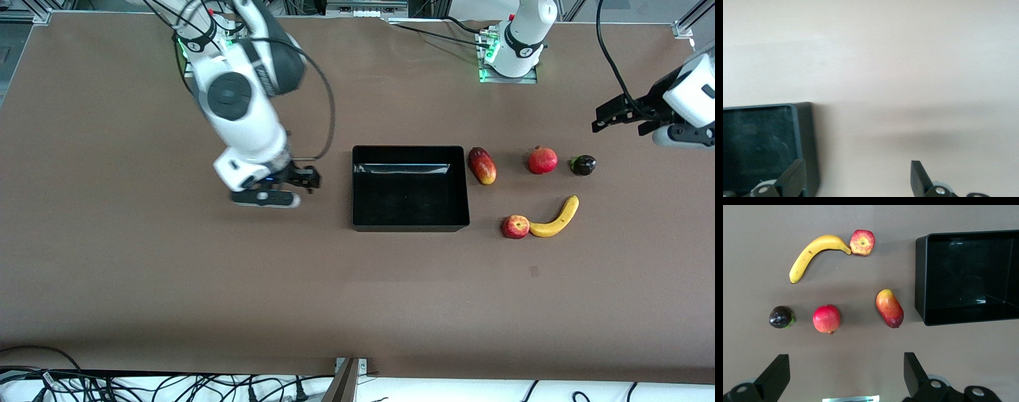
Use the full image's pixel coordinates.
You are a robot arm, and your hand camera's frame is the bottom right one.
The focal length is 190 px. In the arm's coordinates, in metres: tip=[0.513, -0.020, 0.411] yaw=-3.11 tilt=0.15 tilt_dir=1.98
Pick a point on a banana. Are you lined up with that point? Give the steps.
Banana: pixel (809, 252)
Spot straight below the gripper: (848, 273)
Error right in the picture ≈ -0.100 m
Error up in the picture ≈ 0.066 m
Picture right, in the arm's axes = (cos(yaw), sin(yaw)) = (cos(-3.11), sin(-3.11)) = (-1.000, -0.032)
Picture up, in the arm's axes = (-sin(yaw), cos(yaw)) = (0.032, -1.000)
Move = error right × picture right + error up × picture up = -0.100 × (-1.000, -0.032) + 0.066 × (0.032, -1.000) = (0.102, -0.063) m
Goal = tip + move = (0.513, -0.020) + (0.102, -0.063) = (0.615, -0.083) m
Distance to move = √(0.102² + (-0.063)²) = 0.120 m
Lined up (within 0.02 m)? 0.120 ≥ 0.02, so no
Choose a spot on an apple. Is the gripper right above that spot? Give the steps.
Apple: pixel (862, 242)
Spot straight below the gripper: (848, 273)
Error right in the picture ≈ 0.038 m
Error up in the picture ≈ 0.090 m
Picture right, in the arm's axes = (cos(yaw), sin(yaw)) = (cos(-3.11), sin(-3.11)) = (-1.000, -0.032)
Picture up, in the arm's axes = (-sin(yaw), cos(yaw)) = (0.032, -1.000)
Move = error right × picture right + error up × picture up = 0.038 × (-1.000, -0.032) + 0.090 × (0.032, -1.000) = (-0.035, -0.091) m
Goal = tip + move = (0.513, -0.020) + (-0.035, -0.091) = (0.478, -0.111) m
Distance to move = √((-0.035)² + (-0.091)²) = 0.097 m
Lined up (within 0.02 m)? 0.097 ≥ 0.02, so no
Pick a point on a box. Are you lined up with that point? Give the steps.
Box: pixel (921, 277)
Spot straight below the gripper: (848, 273)
Error right in the picture ≈ 0.192 m
Error up in the picture ≈ -0.003 m
Picture right, in the arm's axes = (cos(yaw), sin(yaw)) = (cos(-3.11), sin(-3.11)) = (-1.000, -0.032)
Picture up, in the arm's axes = (-sin(yaw), cos(yaw)) = (0.032, -1.000)
Move = error right × picture right + error up × picture up = 0.192 × (-1.000, -0.032) + (-0.003) × (0.032, -1.000) = (-0.192, -0.003) m
Goal = tip + move = (0.513, -0.020) + (-0.192, -0.003) = (0.321, -0.023) m
Distance to move = √((-0.192)² + (-0.003)²) = 0.192 m
Lined up (within 0.02 m)? 0.192 ≥ 0.02, so no
